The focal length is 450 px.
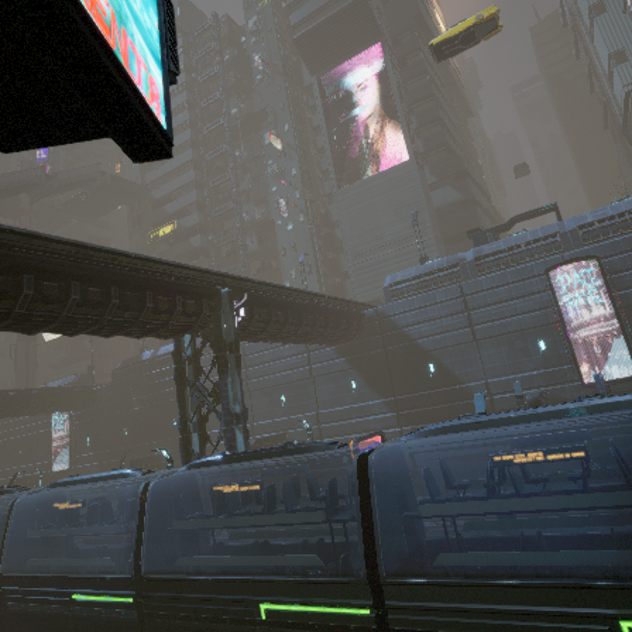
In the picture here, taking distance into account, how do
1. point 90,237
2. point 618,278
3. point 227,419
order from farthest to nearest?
point 90,237
point 618,278
point 227,419

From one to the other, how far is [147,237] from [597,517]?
6307 cm

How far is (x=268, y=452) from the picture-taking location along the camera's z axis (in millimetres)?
14255

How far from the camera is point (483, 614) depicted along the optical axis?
967 centimetres

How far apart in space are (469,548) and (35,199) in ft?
193

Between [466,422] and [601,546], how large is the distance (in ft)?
13.3

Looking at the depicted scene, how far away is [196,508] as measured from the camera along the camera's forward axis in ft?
56.6

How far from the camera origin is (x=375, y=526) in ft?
36.6

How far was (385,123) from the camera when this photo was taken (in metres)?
65.0

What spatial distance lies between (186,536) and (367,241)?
107 feet

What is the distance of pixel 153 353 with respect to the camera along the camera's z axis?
44.1 meters

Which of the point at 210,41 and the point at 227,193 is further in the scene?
the point at 210,41

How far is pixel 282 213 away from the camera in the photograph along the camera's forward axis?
171 ft

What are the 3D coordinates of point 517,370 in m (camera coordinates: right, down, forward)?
(11.56, 3.02, 25.72)

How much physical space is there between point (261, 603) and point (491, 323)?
19.4 m

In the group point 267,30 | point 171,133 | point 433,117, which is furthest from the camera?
point 267,30

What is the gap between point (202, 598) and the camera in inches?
541

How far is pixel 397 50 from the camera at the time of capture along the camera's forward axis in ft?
154

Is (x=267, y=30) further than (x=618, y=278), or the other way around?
(x=267, y=30)

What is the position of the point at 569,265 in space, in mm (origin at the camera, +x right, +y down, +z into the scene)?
(14182, -2852, 24284)

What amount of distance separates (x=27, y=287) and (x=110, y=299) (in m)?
2.59

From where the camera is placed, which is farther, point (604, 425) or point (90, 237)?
point (90, 237)

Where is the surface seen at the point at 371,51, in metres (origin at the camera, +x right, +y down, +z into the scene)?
(8.41, -40.10, 63.96)
